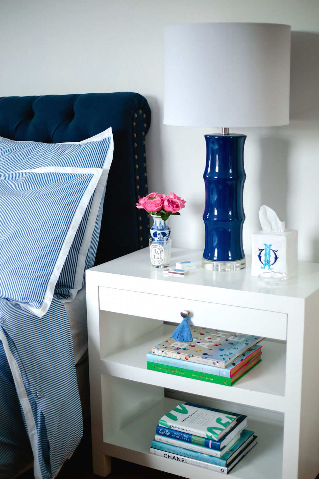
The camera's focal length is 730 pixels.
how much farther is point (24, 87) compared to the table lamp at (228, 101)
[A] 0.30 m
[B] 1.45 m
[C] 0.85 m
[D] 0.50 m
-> C
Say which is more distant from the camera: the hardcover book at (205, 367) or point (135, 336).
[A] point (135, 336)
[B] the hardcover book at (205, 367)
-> A
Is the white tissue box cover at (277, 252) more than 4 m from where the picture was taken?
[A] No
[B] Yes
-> A
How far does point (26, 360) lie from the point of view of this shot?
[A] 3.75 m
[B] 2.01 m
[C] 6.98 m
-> B
